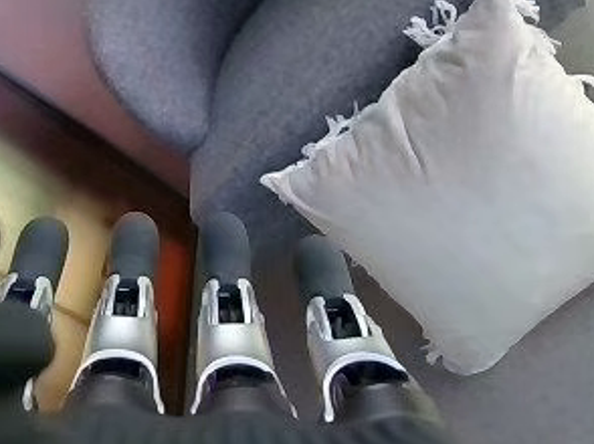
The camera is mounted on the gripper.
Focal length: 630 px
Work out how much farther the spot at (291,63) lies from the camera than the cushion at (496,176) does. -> Estimated 19.5 cm.
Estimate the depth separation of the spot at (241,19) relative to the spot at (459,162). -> Around 57.3 cm deeper.
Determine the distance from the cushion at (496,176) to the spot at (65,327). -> I get 100.6 cm.
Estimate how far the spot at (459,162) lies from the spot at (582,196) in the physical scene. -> Best guess: 14.4 cm.
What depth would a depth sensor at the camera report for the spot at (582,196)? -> That's 85.6 cm.
